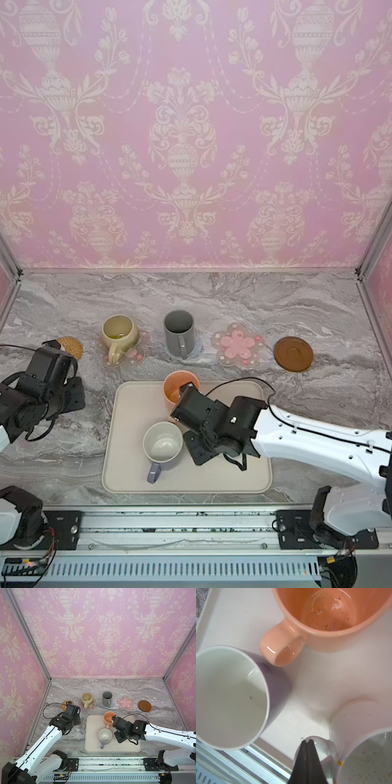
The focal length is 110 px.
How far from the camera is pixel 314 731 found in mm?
175

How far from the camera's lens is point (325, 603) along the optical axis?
0.143m

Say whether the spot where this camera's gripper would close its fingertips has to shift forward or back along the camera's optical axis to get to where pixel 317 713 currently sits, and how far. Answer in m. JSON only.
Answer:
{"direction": "forward", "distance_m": 0.077}

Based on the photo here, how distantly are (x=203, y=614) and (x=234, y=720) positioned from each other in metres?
0.166

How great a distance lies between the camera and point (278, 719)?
18.9 cm

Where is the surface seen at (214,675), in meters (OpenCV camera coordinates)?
(-0.085, -0.010, 0.131)

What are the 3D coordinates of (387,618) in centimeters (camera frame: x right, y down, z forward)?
(12.6, -8.5, 13.2)

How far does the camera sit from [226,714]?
144 millimetres

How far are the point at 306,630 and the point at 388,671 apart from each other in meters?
0.142

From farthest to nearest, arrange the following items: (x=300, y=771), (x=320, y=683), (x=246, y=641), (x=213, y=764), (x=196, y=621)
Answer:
(x=213, y=764) > (x=196, y=621) > (x=246, y=641) > (x=320, y=683) > (x=300, y=771)

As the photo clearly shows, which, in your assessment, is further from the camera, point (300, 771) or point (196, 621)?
point (196, 621)

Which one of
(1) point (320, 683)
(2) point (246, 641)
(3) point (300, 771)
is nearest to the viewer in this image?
(3) point (300, 771)

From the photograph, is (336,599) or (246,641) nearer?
(336,599)

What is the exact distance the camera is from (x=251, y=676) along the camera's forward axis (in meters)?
0.190

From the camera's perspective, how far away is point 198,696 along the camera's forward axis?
0.124 metres

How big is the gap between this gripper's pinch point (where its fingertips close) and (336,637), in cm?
8.4

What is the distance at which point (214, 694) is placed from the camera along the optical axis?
139 mm

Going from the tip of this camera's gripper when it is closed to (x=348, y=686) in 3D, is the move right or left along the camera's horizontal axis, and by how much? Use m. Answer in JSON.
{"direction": "right", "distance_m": 0.071}

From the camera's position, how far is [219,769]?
0.759 ft

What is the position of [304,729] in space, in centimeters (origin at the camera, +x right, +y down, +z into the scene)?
(1.9, 6.5, 17.9)

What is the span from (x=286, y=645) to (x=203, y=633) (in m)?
0.188

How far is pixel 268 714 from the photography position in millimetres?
95

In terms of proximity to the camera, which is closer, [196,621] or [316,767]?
[316,767]

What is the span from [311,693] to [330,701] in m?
0.032

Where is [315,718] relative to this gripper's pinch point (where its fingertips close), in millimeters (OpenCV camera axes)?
(24, 0, 78)

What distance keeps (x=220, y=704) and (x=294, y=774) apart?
12.1 centimetres

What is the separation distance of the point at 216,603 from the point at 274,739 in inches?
8.96
